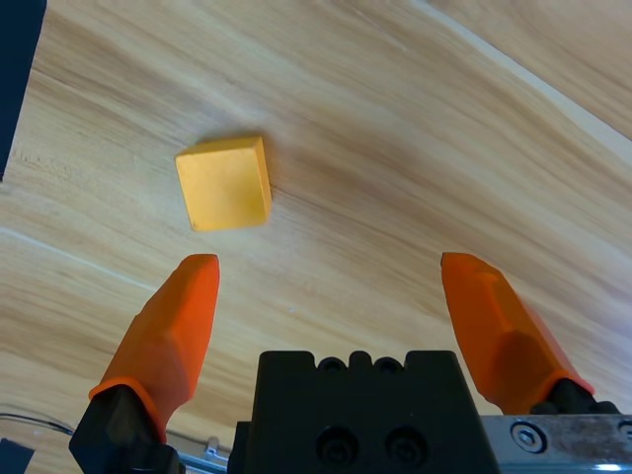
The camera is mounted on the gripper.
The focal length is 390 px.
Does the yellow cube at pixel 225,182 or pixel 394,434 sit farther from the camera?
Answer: The yellow cube at pixel 225,182.
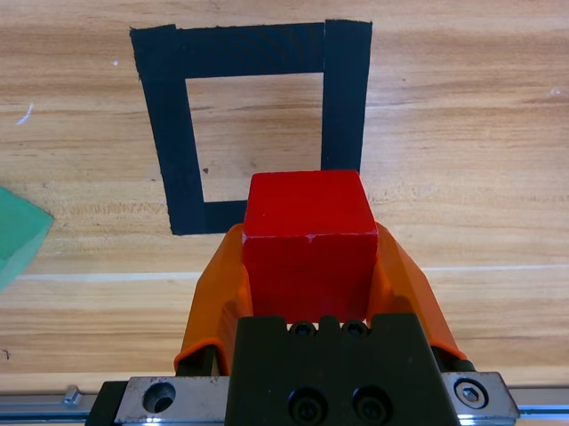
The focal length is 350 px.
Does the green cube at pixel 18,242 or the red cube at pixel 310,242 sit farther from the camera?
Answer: The green cube.
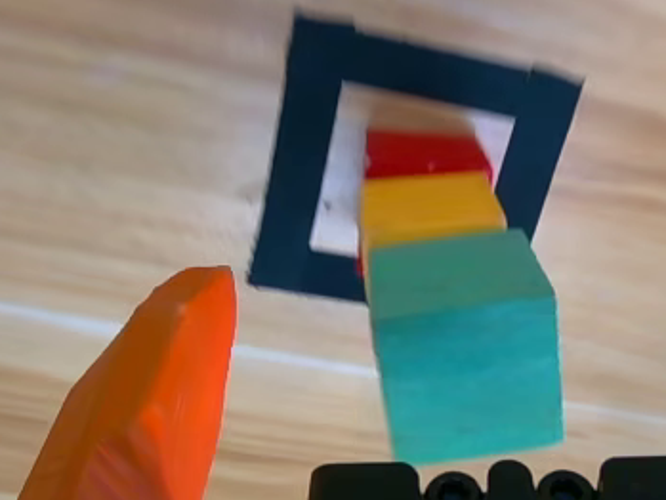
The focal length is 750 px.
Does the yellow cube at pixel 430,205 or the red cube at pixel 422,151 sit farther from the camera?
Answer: The red cube.
